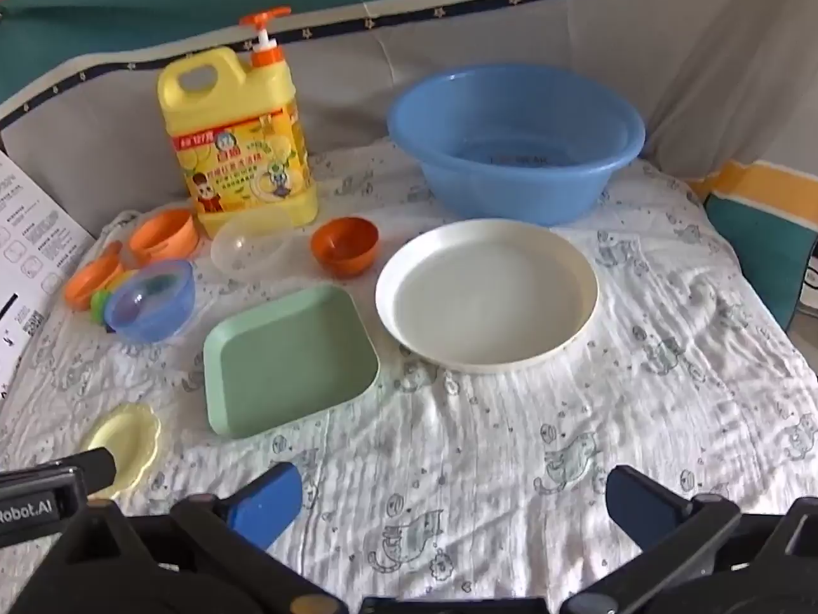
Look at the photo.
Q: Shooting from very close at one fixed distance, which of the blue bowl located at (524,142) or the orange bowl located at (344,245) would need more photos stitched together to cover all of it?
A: the blue bowl
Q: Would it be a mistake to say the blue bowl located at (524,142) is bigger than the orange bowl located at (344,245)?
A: no
